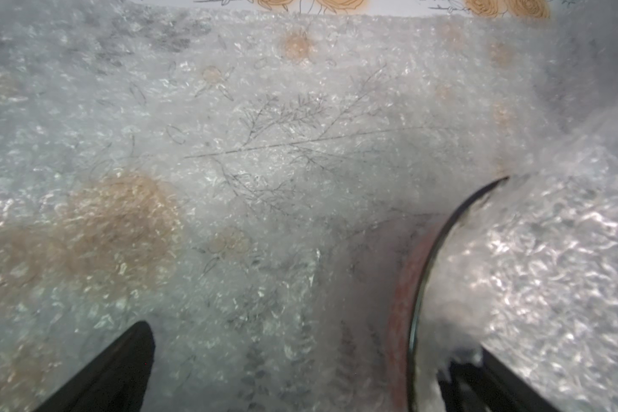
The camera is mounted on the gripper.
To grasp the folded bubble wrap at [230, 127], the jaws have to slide left.
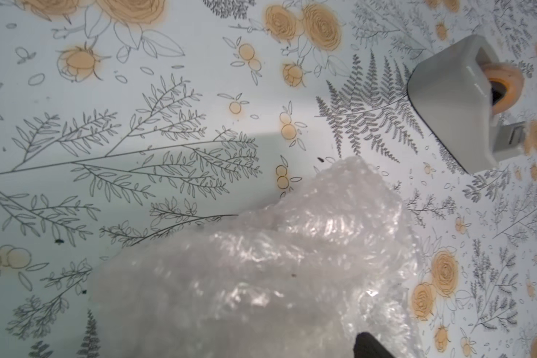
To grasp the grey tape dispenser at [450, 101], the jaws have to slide right.
